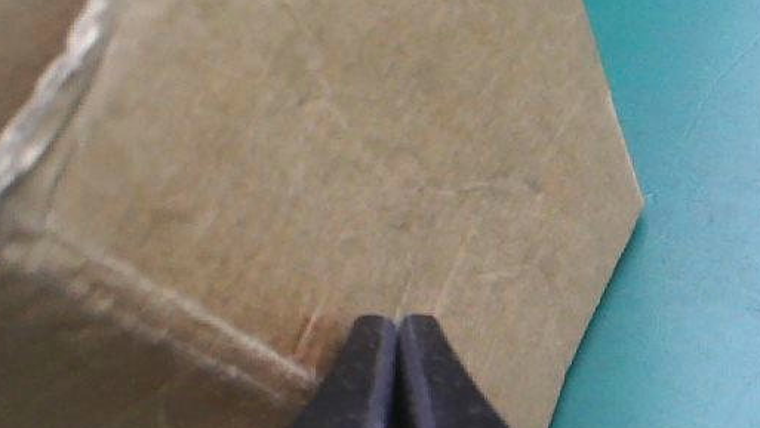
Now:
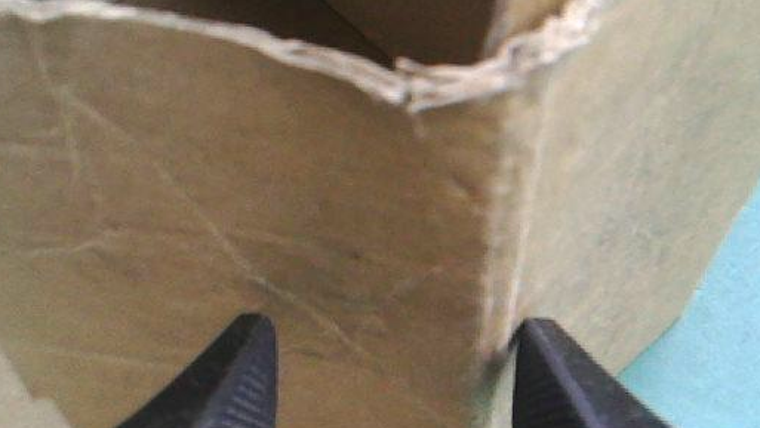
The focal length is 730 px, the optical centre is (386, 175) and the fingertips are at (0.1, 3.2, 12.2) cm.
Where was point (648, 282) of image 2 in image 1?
[540, 212]
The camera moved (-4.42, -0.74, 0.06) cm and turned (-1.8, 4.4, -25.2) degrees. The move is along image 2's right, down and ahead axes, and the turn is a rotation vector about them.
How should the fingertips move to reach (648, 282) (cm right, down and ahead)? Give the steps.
Match in image 1: (540, 212)
Lens distortion: small
Without the rotation = (540, 212) rotated by (1.8, -4.4, 25.2) degrees = (459, 239)
Parallax in x = 459 − 648 = -189 px
Pixels from centre = 459 − 386 = 73 px
Depth = (focal length × move right − pixels from centre × move ahead) / parallax = (730 × (-4.42) − 73 × 0.06) / (-189) = (-3226.6 − 4.38) / (-189) = -3230.98 / (-189) = 17.1 cm
Right of the camera = (x − centre x) × depth / focal length = (648 − 386) × 17.1 / 730 = 6.1 cm
Down from the camera = (y − centre y) × depth / focal length = (282 − 175) × 17.1 / 730 = 2.5 cm
Offset = (right, down, depth) − fingertips = (6.1, 2.5, 17.1) − (0.1, 3.2, 12.2) = (6.0, -0.7, 4.9) cm
Between the fingers? no
